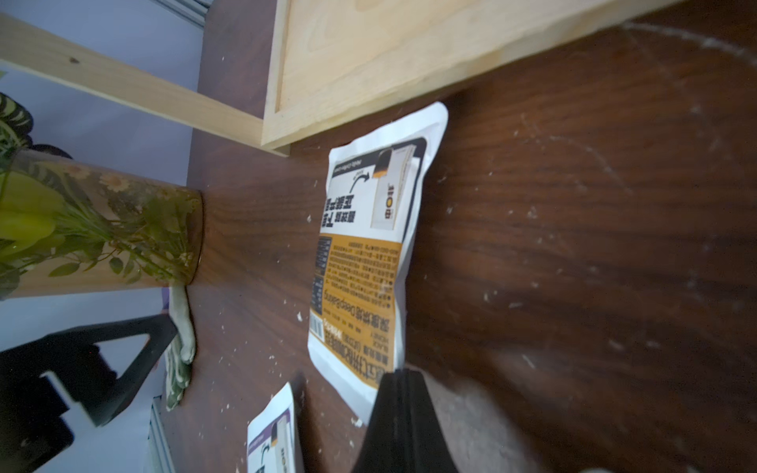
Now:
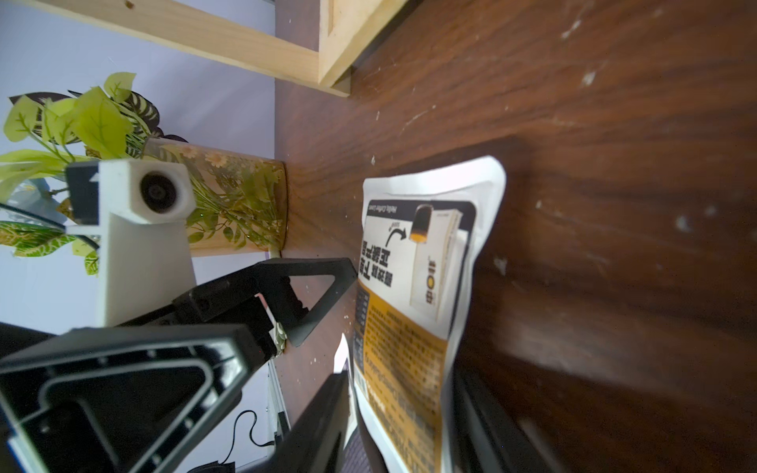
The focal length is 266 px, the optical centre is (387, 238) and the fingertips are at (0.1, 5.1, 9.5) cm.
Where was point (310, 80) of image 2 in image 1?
[253, 141]
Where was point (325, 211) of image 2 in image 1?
[253, 252]
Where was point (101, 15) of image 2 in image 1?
[34, 65]
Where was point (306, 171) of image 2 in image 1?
[232, 208]
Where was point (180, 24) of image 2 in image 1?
[128, 84]
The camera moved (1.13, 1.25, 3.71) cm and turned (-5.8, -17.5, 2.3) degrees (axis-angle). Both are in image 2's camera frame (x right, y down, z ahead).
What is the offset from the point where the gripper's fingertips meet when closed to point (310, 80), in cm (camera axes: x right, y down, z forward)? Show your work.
In image 1: (253, 141)
Lens distortion: small
Without the rotation = (253, 141) rotated by (5.8, 17.5, -2.3) degrees = (337, 124)
Shift in y = 124 - 80 = 44 px
Pixels from centre = 124 - 238 = -114 px
Depth = (focal length · move down - pixels from centre · move ahead) / shift = (266 · 1.25 - (-114) · 3.71) / 44 = (332.5 - (-422.94)) / 44 = 755.44 / 44 = 17.2 cm
Right of the camera ≈ -5.0 cm
Down from the camera ≈ -9.6 cm
From the fingertips = (right, down, depth) - fingertips = (-5.0, -9.6, 17.2) - (0.1, 5.1, 9.5) = (-5.1, -14.7, 7.7) cm
Between the fingers? no
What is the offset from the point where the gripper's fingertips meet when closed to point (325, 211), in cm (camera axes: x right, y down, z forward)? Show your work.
In image 1: (253, 252)
Lens distortion: small
Without the rotation = (253, 252) rotated by (5.8, 17.5, -2.3) degrees = (344, 228)
Shift in x = 344 - 325 = 19 px
Pixels from centre = 344 - 387 = -43 px
Depth = (focal length · move right - pixels from centre · move ahead) / shift = (266 · 1.13 - (-43) · 3.71) / 19 = (300.58 - (-159.53)) / 19 = 460.11 / 19 = 24.2 cm
Right of the camera ≈ -5.8 cm
Down from the camera ≈ -2.3 cm
From the fingertips = (right, down, depth) - fingertips = (-5.8, -2.3, 24.2) - (0.1, 5.1, 9.5) = (-5.9, -7.4, 14.7) cm
Between the fingers? no
